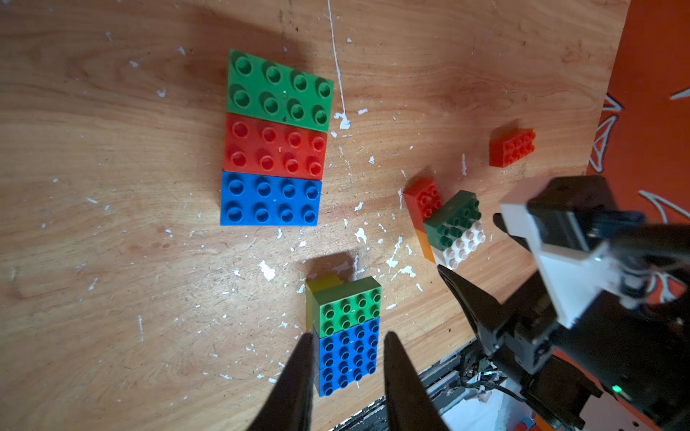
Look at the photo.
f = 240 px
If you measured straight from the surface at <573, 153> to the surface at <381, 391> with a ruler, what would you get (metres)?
0.505 m
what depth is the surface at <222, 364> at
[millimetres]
214 mm
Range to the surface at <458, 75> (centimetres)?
26.3 cm
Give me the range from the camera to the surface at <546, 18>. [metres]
0.312 m
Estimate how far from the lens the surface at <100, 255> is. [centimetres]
15.6 cm
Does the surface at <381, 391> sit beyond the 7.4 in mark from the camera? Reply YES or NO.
YES
